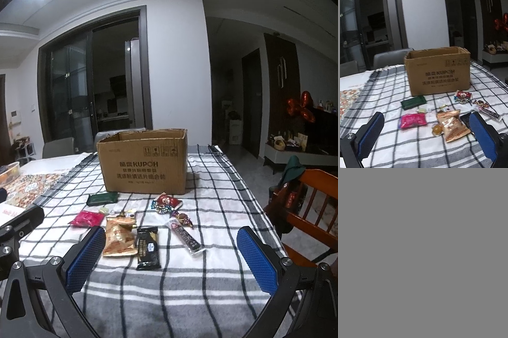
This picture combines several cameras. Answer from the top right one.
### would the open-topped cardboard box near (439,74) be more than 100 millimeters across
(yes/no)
yes

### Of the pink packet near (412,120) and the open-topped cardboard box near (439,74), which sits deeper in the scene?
open-topped cardboard box

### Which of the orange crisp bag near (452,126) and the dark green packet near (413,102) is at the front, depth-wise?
orange crisp bag

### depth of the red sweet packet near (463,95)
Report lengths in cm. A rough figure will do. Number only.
39

